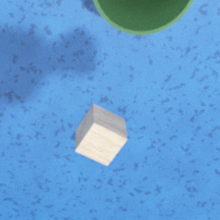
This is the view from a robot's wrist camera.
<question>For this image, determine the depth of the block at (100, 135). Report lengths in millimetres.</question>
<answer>about 411 mm</answer>
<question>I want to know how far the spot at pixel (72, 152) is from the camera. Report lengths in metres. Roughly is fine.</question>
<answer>about 0.47 m</answer>
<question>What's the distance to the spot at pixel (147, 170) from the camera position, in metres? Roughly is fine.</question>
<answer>about 0.49 m</answer>
